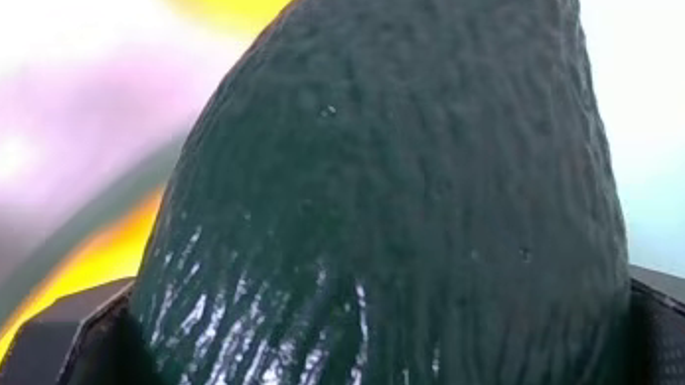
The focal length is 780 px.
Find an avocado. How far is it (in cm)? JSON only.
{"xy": [374, 354], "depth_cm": 6.9}
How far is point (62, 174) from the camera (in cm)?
29.4
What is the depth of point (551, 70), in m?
0.086
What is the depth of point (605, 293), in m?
0.079
